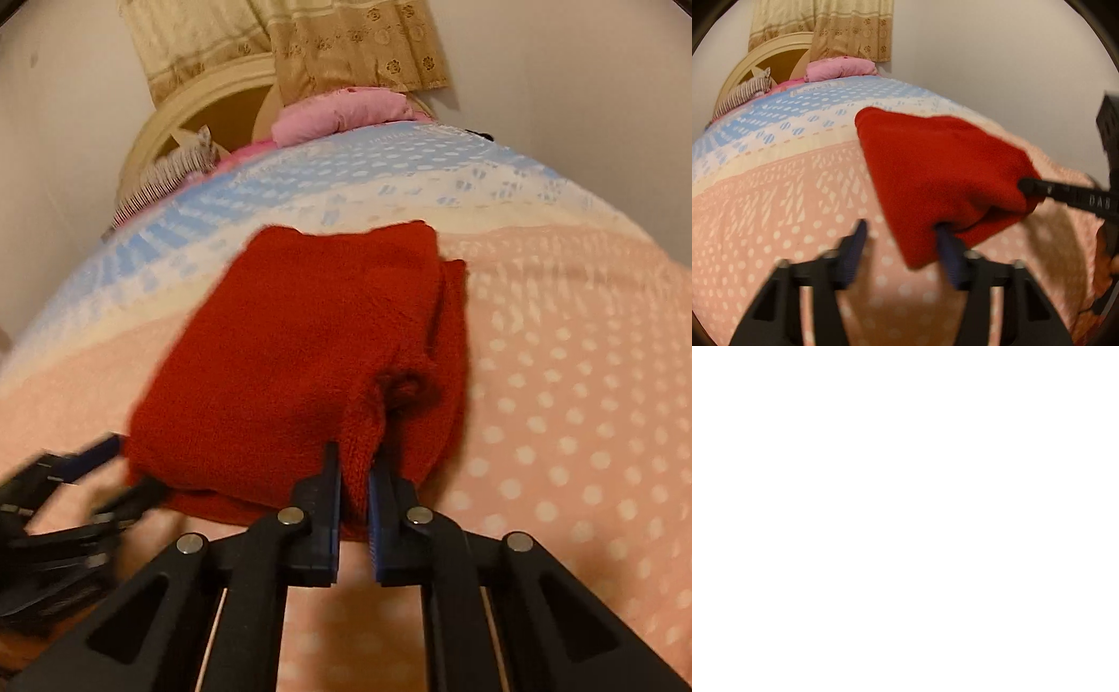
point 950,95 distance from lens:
148.8 centimeters
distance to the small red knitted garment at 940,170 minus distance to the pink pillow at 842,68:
-77.2 centimeters
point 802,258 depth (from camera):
11.6 centimeters
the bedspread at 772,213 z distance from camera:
14.7 centimeters
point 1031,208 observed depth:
13.7 centimeters
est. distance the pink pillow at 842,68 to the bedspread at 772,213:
116.8 centimeters
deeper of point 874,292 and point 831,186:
point 831,186
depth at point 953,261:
7.6 centimeters
